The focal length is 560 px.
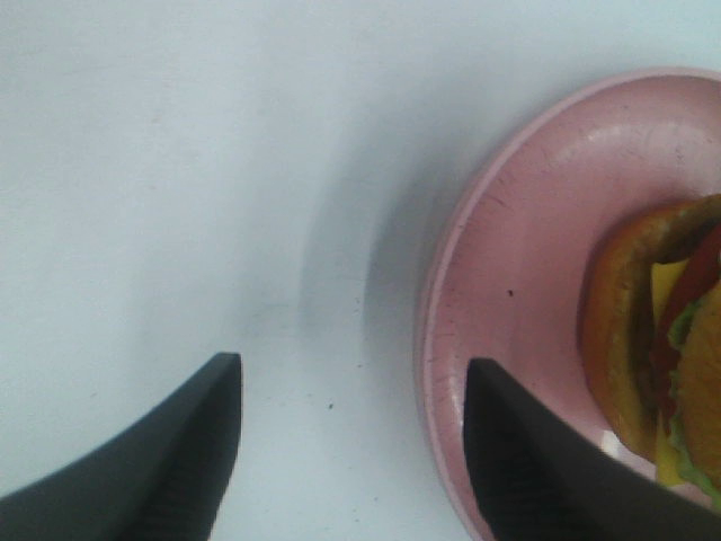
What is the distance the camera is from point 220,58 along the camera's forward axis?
17.4cm

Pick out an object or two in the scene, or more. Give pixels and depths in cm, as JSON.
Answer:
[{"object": "burger", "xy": [665, 351], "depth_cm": 17.7}, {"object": "pink plate", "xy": [507, 259], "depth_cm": 20.1}]

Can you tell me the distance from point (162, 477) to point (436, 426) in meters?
0.134

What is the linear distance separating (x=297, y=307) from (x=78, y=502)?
0.125m

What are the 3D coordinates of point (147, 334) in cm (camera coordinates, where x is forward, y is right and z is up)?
(17.6, -6.6, -2.6)

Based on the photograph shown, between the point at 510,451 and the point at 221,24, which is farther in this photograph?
the point at 221,24

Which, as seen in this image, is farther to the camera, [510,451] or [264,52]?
[264,52]

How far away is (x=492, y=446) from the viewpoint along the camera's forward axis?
0.343ft

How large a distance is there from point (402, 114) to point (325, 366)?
90 mm

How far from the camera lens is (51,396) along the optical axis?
0.560ft

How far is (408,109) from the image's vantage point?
0.632 ft

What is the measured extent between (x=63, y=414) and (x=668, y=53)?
0.815 ft

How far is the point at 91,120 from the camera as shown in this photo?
166 millimetres

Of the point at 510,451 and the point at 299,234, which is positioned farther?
the point at 299,234

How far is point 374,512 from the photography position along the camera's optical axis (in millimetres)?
204

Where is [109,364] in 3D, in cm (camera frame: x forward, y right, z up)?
(17.4, -7.7, -3.5)

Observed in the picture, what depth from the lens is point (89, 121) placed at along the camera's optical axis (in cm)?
16.6

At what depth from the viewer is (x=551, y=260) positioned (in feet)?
0.677
